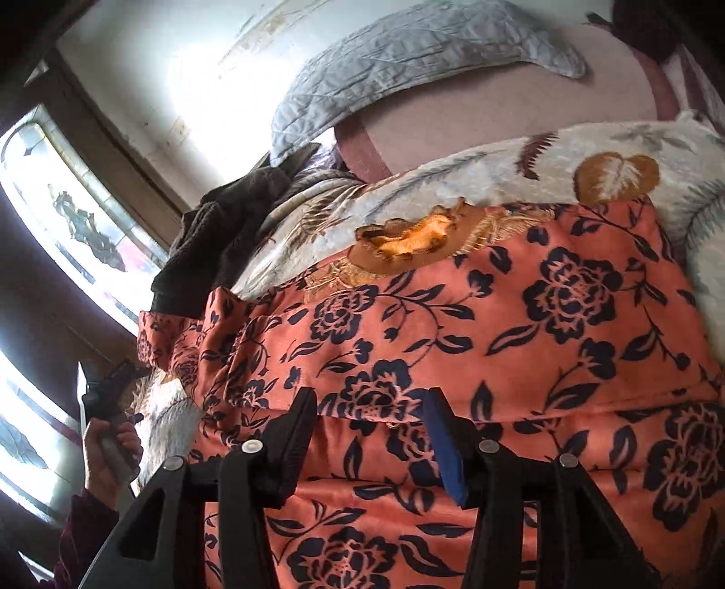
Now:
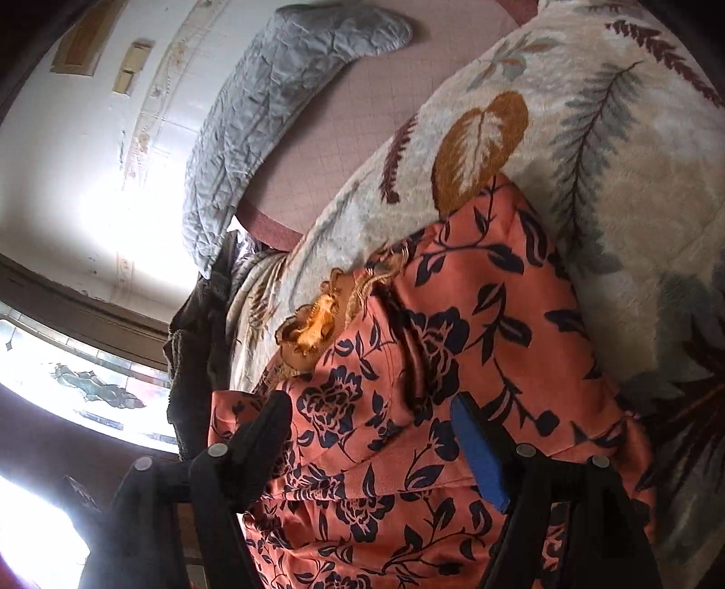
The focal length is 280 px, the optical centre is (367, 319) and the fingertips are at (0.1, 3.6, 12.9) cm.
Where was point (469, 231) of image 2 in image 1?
[623, 218]
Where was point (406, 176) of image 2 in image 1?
[546, 167]
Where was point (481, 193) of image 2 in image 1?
[634, 200]
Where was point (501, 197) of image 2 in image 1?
[648, 209]
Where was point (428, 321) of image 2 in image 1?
[583, 262]
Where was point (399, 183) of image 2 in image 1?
[538, 168]
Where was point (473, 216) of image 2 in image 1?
[627, 210]
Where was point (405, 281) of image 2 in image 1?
[560, 227]
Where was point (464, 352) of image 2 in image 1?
[619, 292]
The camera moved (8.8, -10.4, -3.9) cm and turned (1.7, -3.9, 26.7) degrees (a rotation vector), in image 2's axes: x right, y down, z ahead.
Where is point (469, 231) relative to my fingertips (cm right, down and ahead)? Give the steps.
Match in image 1: (623, 218)
Lens distortion: too large to triangulate
Depth ≈ 17.0 cm
Right of the camera ≈ 6.8 cm
Down from the camera ≈ -5.8 cm
Offset = (right, down, depth) - fingertips = (6.8, -5.8, 17.0) - (0.1, 3.6, 12.9) = (6.7, -9.4, 4.1) cm
Is that point where the fingertips would close? no
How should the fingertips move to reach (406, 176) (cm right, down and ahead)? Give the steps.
Match in image 1: (546, 167)
Lens distortion: too large to triangulate
Depth ≈ 29.2 cm
Right of the camera ≈ 4.5 cm
Down from the camera ≈ -16.6 cm
Offset = (right, down, depth) - fingertips = (4.5, -16.6, 29.2) - (0.1, 3.6, 12.9) = (4.4, -20.2, 16.3) cm
Is that point where the fingertips would close? no
